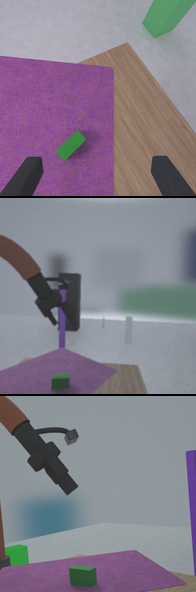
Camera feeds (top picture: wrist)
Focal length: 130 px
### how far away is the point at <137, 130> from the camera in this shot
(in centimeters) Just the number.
39.7

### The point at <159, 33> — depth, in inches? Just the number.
56.4

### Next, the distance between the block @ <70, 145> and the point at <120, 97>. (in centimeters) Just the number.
20.8

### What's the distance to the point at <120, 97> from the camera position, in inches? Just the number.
16.7

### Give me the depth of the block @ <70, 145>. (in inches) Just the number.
12.5

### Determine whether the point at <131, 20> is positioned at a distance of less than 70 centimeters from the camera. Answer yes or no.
no

